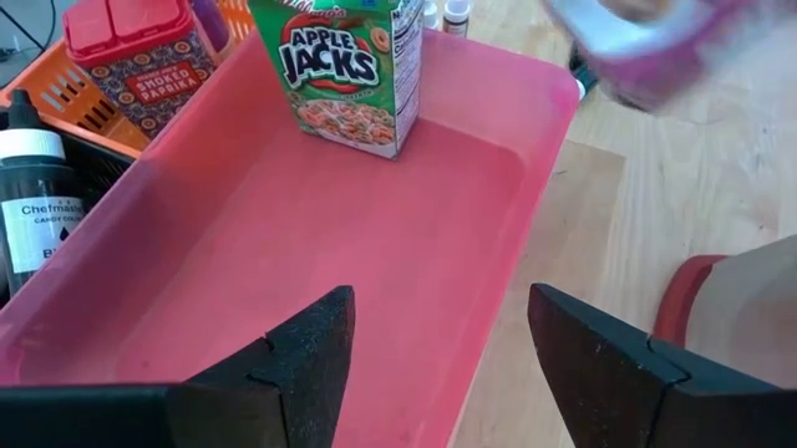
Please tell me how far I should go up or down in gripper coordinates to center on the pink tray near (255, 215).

Down: 2.4 cm

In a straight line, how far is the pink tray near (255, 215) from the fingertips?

17.9 cm

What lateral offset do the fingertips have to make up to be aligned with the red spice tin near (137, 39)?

Left: 15.1 cm

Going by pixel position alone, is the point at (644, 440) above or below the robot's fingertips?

Below

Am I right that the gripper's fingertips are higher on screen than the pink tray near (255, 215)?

No

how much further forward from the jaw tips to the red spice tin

13.5 cm

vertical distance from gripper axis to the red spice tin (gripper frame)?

Up: 7.8 cm

